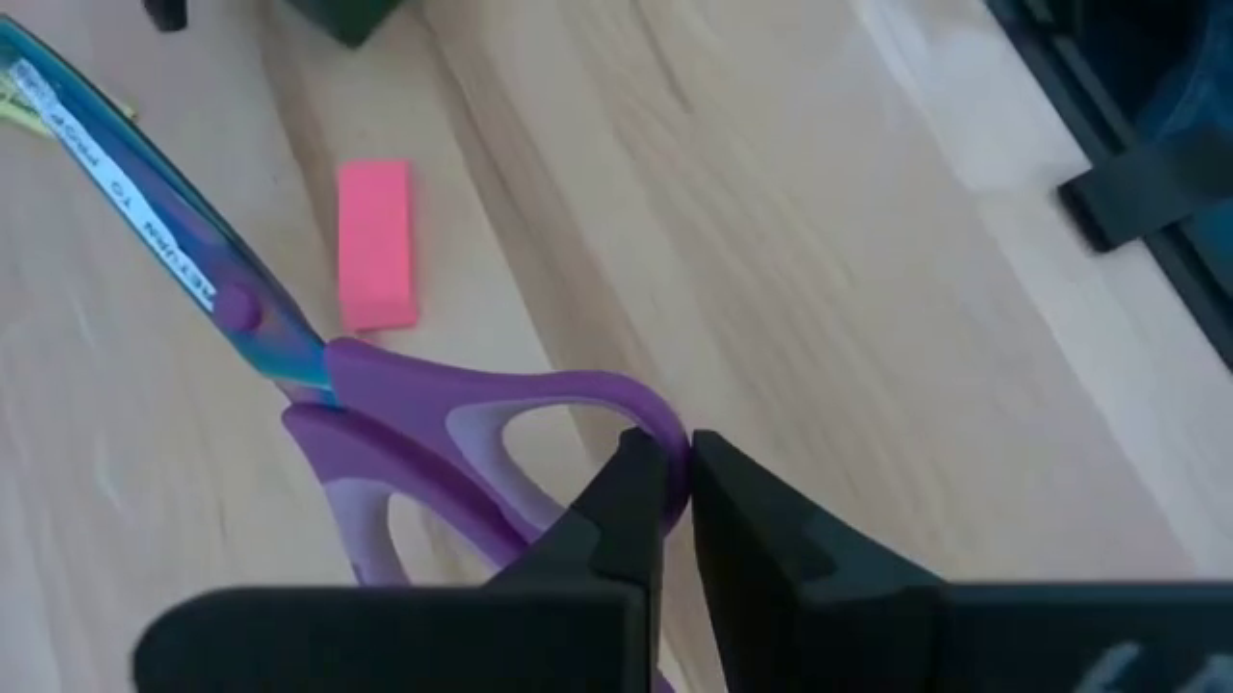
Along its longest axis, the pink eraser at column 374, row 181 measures 2 inches.
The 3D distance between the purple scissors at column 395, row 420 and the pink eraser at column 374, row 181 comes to 4 inches.
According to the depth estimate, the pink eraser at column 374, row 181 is 7 inches from the camera.
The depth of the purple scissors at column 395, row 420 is 5 inches.
